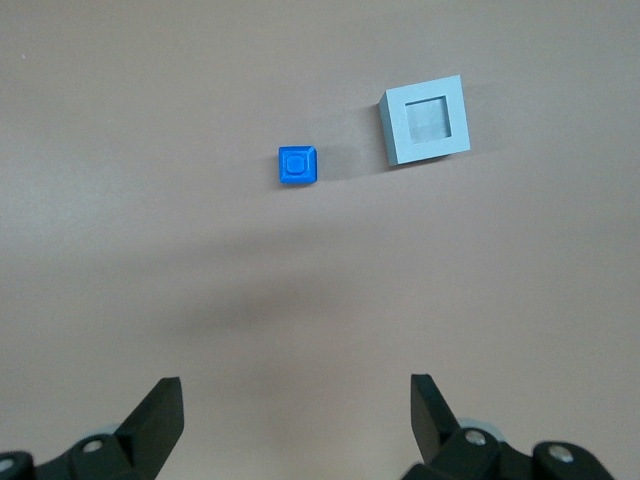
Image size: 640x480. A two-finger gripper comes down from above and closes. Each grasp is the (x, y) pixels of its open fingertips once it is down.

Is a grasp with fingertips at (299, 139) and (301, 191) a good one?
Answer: Yes

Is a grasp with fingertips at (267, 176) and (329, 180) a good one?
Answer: Yes

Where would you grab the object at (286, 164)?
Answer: [[274, 165], [322, 165]]

